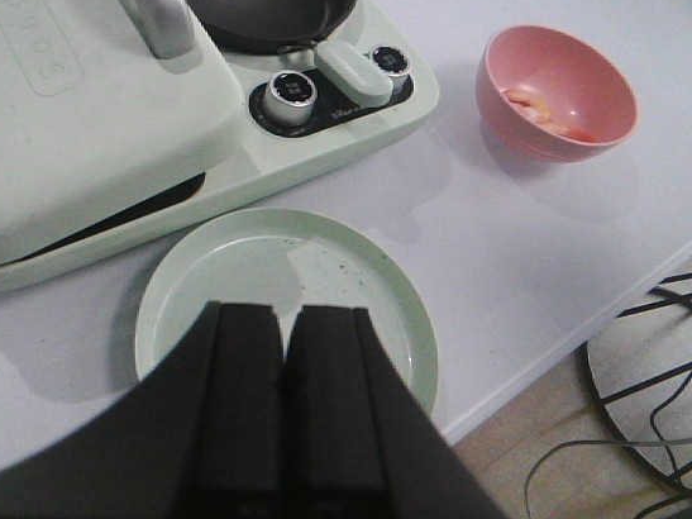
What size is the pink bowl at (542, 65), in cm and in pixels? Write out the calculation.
Physical size ≈ 13.1 cm
Opposite edges: (479, 65), (632, 131)
Apparent size = √((632 - 479)² + (131 - 65)²) = 167 px
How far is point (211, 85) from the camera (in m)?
0.324
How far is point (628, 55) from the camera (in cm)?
65.6
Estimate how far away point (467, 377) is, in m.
0.406
